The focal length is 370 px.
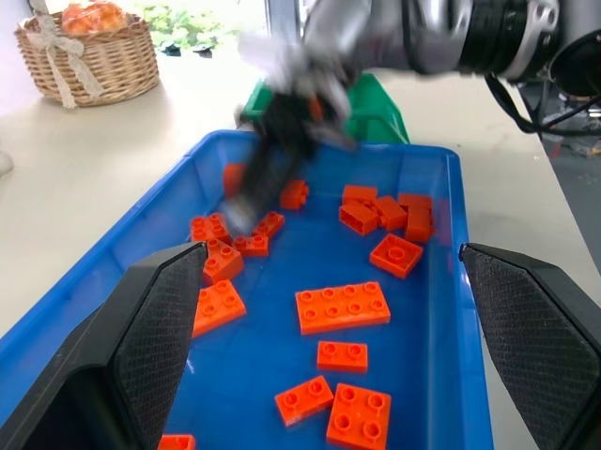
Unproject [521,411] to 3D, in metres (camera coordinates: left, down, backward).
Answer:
(-0.046, 0.037, -0.074)

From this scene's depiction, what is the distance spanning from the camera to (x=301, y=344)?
232mm

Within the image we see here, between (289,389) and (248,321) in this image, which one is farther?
(248,321)

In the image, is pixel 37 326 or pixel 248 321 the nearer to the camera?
pixel 37 326

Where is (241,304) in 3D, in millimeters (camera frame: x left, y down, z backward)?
(37, 49, -246)

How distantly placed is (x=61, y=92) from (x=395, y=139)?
499 millimetres

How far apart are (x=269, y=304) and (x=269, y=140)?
0.378 ft

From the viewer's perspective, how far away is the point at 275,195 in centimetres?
26.2

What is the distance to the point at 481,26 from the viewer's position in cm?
24.5

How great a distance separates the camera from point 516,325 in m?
0.07

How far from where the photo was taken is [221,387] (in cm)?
21.4

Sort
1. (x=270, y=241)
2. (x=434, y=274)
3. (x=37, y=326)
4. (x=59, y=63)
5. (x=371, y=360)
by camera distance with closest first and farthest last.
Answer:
1. (x=37, y=326)
2. (x=371, y=360)
3. (x=434, y=274)
4. (x=270, y=241)
5. (x=59, y=63)

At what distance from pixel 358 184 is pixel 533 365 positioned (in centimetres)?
28.0

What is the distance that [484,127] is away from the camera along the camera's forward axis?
0.47m

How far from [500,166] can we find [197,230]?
1.079 feet

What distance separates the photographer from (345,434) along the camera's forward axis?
7.20 inches

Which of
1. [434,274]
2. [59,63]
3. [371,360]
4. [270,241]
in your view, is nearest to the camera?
[371,360]

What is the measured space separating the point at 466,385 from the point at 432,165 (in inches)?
8.12

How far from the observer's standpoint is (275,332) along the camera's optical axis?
0.24m

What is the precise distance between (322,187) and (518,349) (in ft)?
0.94

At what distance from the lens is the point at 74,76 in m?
0.54

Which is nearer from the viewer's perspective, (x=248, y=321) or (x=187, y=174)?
(x=248, y=321)

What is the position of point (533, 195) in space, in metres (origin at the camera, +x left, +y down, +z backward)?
(-0.231, -0.034, -0.355)
